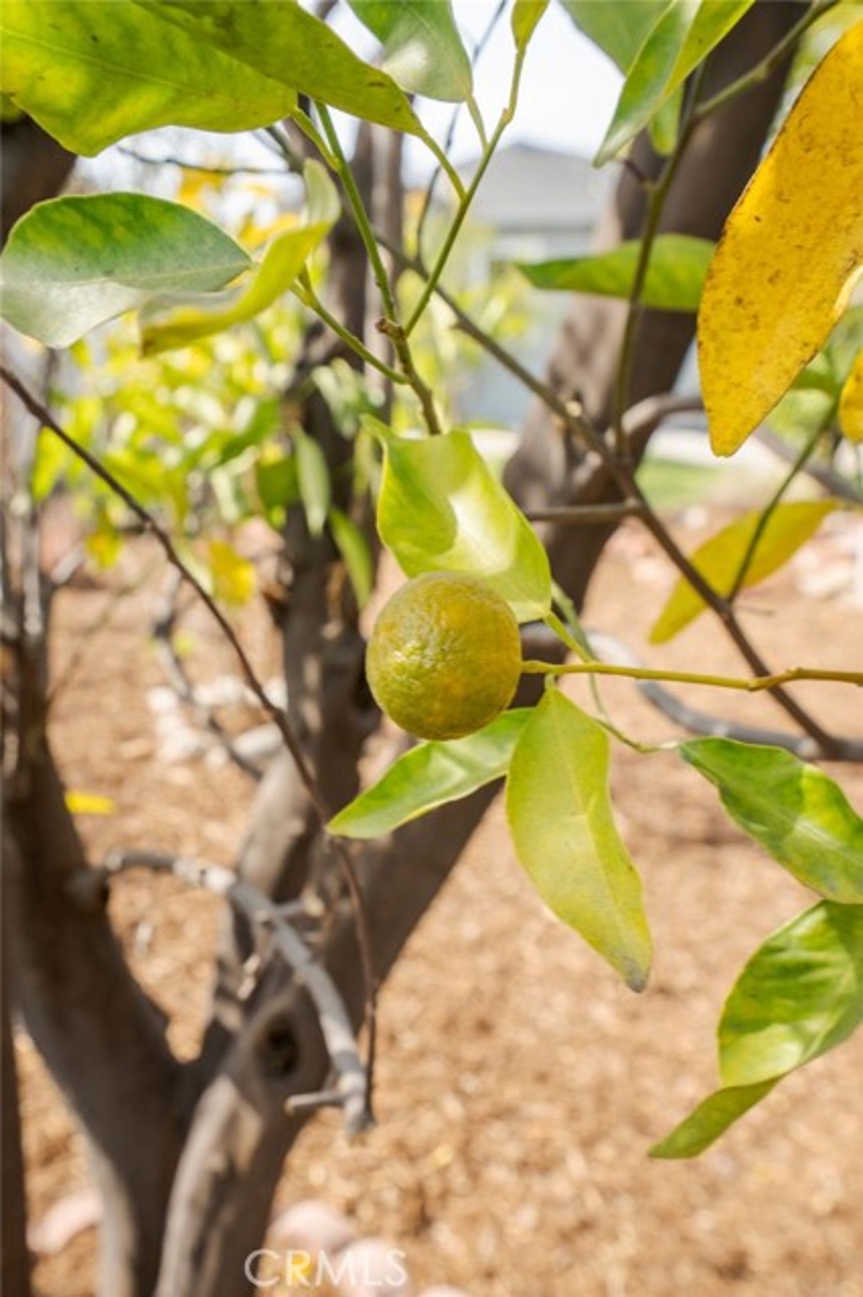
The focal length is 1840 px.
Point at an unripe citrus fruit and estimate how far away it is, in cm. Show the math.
Position in the image: (444, 655)
Edges: (426, 736), (462, 576)
Apparent span = √((462 − 426)² + (736 − 576)²) = 164 px
Actual span ≈ 4.3 cm
Depth = focal length × actual span / apparent span = 1840 × 4.3 / 164 = 48.2 cm
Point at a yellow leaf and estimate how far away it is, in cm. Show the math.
Position in the image: (734, 554)
Edges: (651, 631), (835, 501)
Apparent span = √((835 − 651)² + (631 − 501)²) = 225 px
Actual span ≈ 9.4 cm
Depth = focal length × actual span / apparent span = 1840 × 9.4 / 225 = 76.9 cm
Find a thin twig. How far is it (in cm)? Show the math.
Position in the image: (633, 495)
Edges: (377, 236), (831, 750)
Apparent span = √((831 − 377)² + (750 − 236)²) = 686 px
Actual span ≈ 26.0 cm
Depth = focal length × actual span / apparent span = 1840 × 26.0 / 686 = 69.7 cm
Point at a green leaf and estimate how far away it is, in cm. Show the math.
Position in the image: (576, 835)
Edges: (535, 708), (633, 989)
Apparent span = √((633 − 535)² + (989 − 708)²) = 298 px
Actual span ≈ 8.3 cm
Depth = focal length × actual span / apparent span = 1840 × 8.3 / 298 = 51.2 cm
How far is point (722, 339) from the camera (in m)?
0.476
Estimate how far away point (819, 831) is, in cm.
52.1
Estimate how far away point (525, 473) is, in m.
0.989
